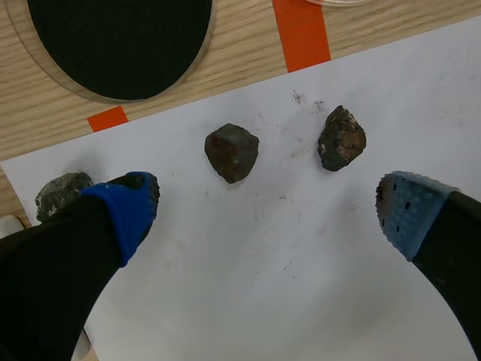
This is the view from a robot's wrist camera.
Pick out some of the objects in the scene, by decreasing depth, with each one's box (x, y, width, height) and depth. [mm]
white paper sheet: [2, 18, 479, 343]; 165 mm
orange tape strip: [88, 106, 40, 26]; 147 mm
gray rock: [35, 172, 58, 50]; 142 mm
clear petri dish: [4, 0, 212, 105]; 140 mm
round black disc: [28, 0, 185, 101]; 135 mm
orange tape strip: [273, 0, 58, 72]; 130 mm
dark brown rock: [204, 123, 55, 61]; 129 mm
dark brown rock: [317, 106, 50, 65]; 122 mm

